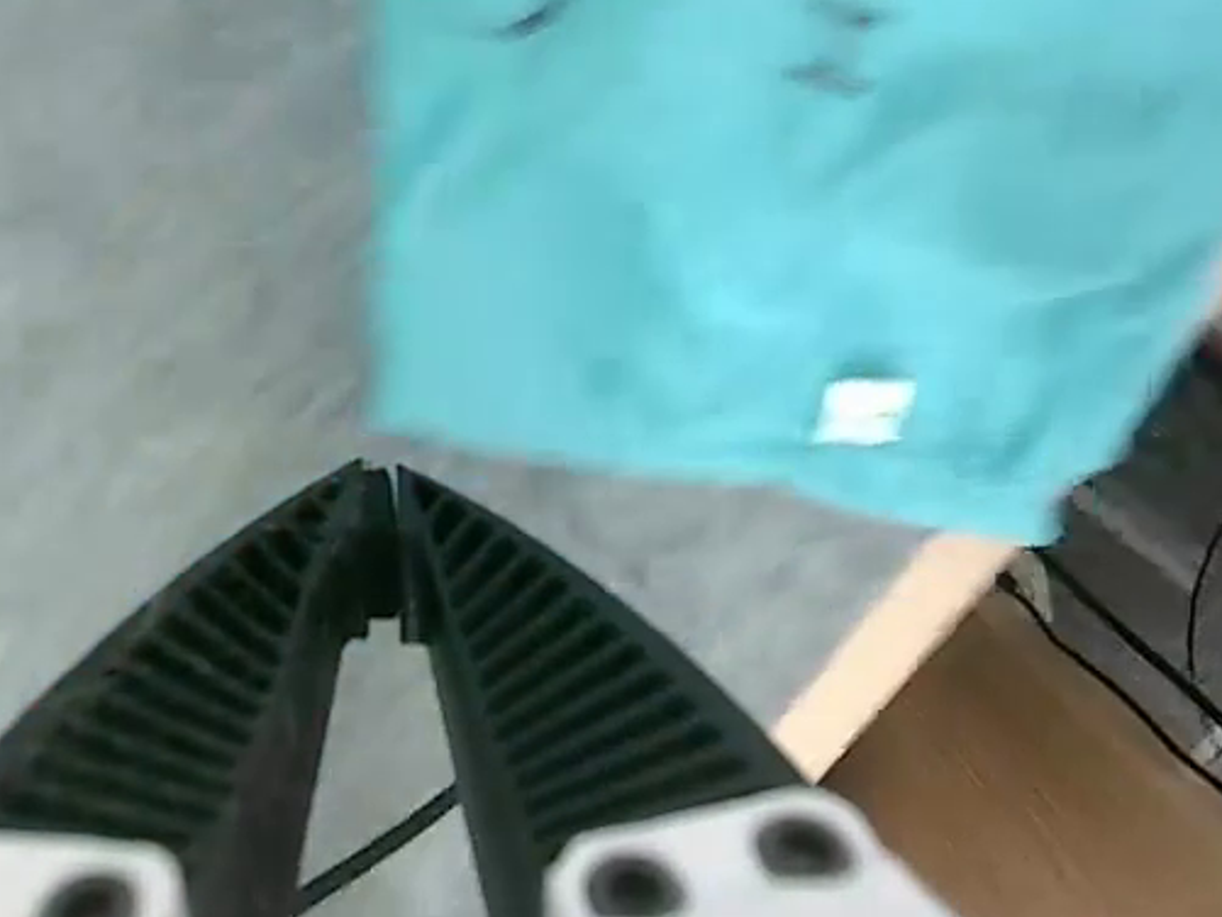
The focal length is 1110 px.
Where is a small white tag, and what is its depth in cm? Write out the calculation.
Pixel: (864, 413)
Endpoints: (820, 412), (908, 412)
Apparent span = 908 - 820 = 88 px
Actual span: about 1.8 cm
Distance from the camera = focal length * actual span / apparent span = 1110 * 1.8 / 88 = 22.7 cm
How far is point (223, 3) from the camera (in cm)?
22.9
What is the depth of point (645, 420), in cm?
23.1
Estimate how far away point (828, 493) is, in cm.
23.9
